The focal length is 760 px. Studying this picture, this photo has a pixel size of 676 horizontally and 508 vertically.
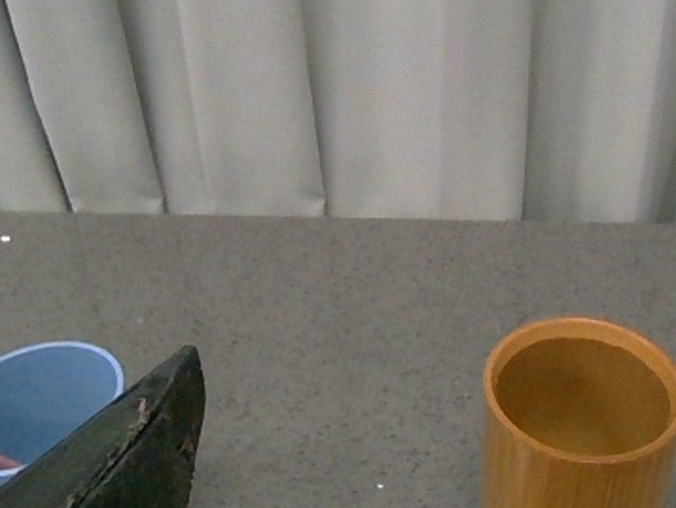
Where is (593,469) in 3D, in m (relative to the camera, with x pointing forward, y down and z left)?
(0.272, 0.079, -0.094)

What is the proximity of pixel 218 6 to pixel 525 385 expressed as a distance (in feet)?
1.214

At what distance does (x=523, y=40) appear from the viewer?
56.6cm

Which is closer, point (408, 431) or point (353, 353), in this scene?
point (408, 431)

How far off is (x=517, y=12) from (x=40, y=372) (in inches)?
15.86

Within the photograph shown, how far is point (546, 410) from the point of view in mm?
346

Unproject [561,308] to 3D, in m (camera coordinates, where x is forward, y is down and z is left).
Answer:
(0.540, 0.040, -0.163)

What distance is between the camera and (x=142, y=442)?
0.283ft

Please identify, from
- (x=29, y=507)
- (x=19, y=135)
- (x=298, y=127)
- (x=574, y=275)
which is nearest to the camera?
(x=29, y=507)

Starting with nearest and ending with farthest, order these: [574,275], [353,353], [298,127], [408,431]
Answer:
[408,431] < [353,353] < [574,275] < [298,127]

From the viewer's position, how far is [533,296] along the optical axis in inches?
21.76

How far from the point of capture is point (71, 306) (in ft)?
1.941

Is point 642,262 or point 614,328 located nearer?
point 614,328

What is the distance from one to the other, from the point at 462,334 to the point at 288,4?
0.905ft

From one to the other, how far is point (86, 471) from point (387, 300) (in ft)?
1.599

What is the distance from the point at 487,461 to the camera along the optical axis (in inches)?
12.44

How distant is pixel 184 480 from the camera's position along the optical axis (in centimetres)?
9.8

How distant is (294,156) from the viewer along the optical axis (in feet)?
2.095

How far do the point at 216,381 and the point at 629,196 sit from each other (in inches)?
14.44

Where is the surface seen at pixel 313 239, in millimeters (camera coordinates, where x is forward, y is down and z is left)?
(636, -13, 19)

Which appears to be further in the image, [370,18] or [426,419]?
[370,18]

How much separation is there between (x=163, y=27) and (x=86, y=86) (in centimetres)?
7.7

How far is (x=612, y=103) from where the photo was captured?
0.585m
